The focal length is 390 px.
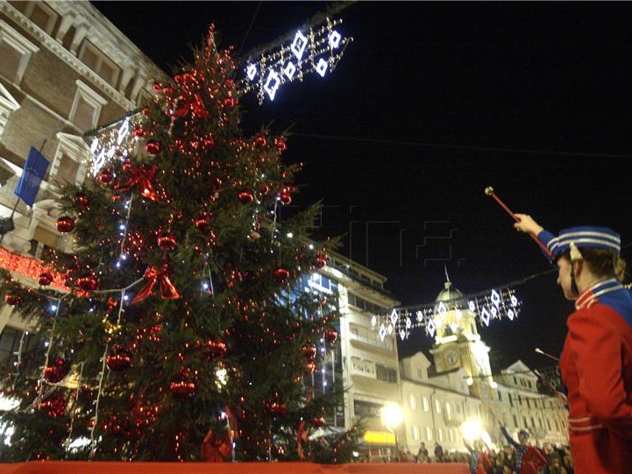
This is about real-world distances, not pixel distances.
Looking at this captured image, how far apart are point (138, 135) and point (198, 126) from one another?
3.30 feet

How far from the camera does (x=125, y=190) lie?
18.9ft

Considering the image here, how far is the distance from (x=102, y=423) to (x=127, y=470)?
366cm

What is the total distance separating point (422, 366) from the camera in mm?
45777

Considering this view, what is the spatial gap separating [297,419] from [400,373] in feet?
122

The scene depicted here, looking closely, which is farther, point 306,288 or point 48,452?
point 306,288

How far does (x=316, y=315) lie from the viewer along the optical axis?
6.34 metres

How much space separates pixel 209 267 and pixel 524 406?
249 feet

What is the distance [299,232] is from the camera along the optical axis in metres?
6.55

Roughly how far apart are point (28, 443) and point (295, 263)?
4.09m

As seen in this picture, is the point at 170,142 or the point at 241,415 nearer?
the point at 241,415

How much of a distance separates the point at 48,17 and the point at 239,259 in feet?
59.6

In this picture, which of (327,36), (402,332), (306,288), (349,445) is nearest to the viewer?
(349,445)

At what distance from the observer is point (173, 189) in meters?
5.89

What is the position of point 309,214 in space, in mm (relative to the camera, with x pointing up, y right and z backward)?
(394, -106, -6739)

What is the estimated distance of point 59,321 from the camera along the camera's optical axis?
4599 mm

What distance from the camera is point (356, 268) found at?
40.7 meters

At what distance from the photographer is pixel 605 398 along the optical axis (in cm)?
147

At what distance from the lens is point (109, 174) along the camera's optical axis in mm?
6190

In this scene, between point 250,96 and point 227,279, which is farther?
point 250,96

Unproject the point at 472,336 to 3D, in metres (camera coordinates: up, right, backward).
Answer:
(-14.18, 22.47, -55.82)

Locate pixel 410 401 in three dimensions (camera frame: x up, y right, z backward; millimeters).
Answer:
(-16411, 9427, -38857)

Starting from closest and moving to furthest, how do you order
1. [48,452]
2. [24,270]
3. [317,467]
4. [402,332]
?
1. [317,467]
2. [48,452]
3. [24,270]
4. [402,332]
